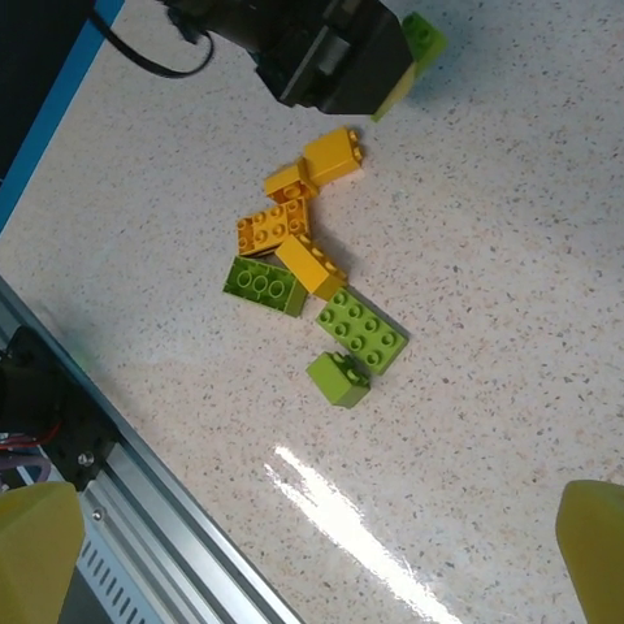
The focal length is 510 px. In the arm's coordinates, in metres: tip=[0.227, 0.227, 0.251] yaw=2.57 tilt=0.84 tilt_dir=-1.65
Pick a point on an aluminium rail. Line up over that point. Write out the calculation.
Aluminium rail: pixel (152, 520)
Going straight down, the gripper lands at: (509, 467)
Offset right in the image ≈ -0.285 m
Offset up in the image ≈ -0.045 m
Image right, in the arm's axes = (cos(yaw), sin(yaw)) = (cos(2.57), sin(2.57)) = (-0.841, 0.541)
Image up, in the arm's axes = (-sin(yaw), cos(yaw)) = (-0.541, -0.841)
Move = offset right · image right + offset up · image up = -0.285 · (-0.841, 0.541) + (-0.045) · (-0.541, -0.841) = (0.264, -0.116) m
New position = tip + move = (0.227, 0.227) + (0.264, -0.116) = (0.491, 0.111) m
Distance to move = √(0.264² + (-0.116)²) = 0.288 m
Already lined up (within 0.02 m)? 0.288 ≥ 0.02, so no
